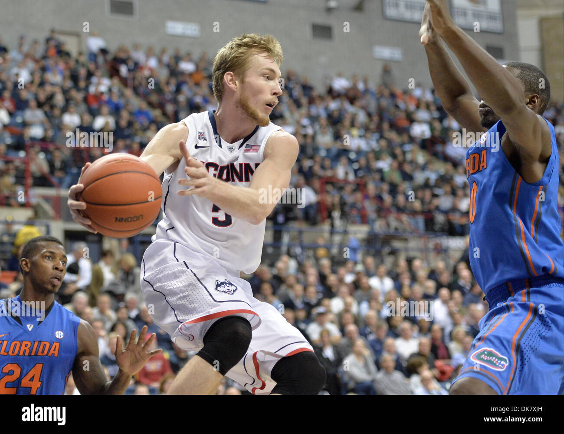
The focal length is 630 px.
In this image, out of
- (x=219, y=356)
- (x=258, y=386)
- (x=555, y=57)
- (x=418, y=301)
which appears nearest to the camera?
(x=219, y=356)

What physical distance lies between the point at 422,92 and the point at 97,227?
1737cm

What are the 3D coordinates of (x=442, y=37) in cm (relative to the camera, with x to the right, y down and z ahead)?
(68, -77, 268)

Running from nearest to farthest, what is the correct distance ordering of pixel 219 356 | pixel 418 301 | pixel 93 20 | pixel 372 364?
pixel 219 356 → pixel 372 364 → pixel 418 301 → pixel 93 20

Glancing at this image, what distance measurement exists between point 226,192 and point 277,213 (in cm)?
872

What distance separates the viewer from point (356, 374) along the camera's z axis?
7832 millimetres

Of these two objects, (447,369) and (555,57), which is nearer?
(447,369)

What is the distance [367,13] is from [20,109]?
1249cm

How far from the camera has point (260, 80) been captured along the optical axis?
3203 millimetres

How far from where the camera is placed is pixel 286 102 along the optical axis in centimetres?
1562

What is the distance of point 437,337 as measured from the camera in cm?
885

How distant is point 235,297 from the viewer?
295cm

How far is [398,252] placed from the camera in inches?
481

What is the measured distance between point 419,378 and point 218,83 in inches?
220

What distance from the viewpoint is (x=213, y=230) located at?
3129 mm

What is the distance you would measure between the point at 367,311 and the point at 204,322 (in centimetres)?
664

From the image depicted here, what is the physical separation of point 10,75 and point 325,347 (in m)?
8.11

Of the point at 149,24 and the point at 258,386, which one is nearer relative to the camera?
the point at 258,386

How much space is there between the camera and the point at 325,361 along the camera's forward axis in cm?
743

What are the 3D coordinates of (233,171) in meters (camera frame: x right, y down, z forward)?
(-0.25, -0.23, 3.21)

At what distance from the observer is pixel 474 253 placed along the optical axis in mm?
2961

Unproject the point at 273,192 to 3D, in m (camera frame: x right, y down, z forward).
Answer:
(-0.04, -0.12, 2.98)

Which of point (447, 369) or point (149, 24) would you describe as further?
point (149, 24)
